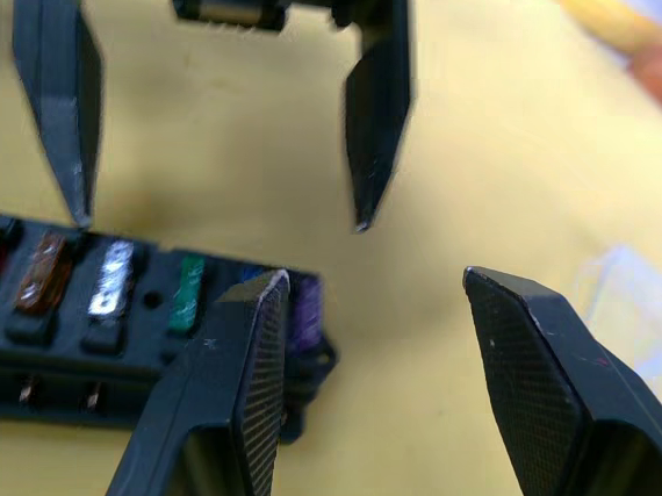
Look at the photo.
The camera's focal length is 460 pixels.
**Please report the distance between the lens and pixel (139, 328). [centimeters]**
Roughly 11.3 cm

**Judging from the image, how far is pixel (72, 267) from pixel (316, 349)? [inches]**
Roughly 2.6 in

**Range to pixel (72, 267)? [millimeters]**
Roughly 115 mm

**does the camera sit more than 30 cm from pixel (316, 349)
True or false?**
False

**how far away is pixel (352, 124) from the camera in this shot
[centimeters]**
Roughly 14.4 cm

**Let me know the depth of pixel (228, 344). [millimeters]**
Roughly 68 mm

